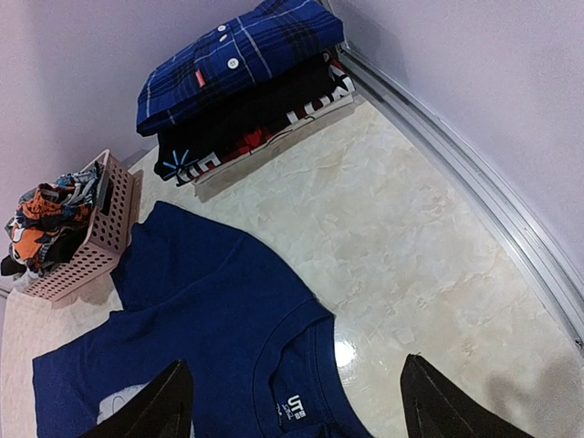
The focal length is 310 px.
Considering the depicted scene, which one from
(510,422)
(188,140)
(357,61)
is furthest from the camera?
(357,61)

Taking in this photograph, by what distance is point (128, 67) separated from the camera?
1.493ft

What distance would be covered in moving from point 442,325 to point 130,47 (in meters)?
0.594

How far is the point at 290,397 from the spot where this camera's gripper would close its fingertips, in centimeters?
19.2

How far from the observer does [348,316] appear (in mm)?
270

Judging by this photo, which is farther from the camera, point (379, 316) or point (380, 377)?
point (379, 316)

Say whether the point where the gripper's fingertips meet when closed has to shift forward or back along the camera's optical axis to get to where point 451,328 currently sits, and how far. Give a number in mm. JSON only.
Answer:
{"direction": "forward", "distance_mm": 133}

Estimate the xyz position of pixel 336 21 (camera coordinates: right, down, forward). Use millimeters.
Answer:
(50, -229, 312)

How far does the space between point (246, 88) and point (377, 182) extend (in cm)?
18.8

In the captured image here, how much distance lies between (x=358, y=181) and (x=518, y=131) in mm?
178

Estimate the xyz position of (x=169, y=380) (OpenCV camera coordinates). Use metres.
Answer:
(-0.036, 0.047, 0.077)

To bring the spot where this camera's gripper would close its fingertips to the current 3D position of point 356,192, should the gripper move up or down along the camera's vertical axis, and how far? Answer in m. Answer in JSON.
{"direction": "up", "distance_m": 0.080}

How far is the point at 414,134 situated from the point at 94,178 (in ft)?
1.579

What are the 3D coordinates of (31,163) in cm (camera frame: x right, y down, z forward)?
(-55.5, -11.5, 49.0)

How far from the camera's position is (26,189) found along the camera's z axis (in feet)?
1.704

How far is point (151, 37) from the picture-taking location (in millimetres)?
436

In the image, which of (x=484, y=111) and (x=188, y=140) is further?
(x=188, y=140)

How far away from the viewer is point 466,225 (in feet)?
0.853

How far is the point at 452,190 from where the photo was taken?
0.281 metres

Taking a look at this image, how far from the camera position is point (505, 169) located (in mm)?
285

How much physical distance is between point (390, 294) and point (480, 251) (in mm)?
92

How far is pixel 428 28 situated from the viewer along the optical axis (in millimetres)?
265

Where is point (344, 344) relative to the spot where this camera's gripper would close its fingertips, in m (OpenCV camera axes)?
(0.044, 0.059, 0.165)

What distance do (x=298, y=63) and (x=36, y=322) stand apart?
0.745m

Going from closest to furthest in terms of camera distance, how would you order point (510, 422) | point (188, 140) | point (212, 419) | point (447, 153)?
point (510, 422)
point (212, 419)
point (447, 153)
point (188, 140)

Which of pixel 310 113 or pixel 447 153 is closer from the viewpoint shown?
pixel 447 153

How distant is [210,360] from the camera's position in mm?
299
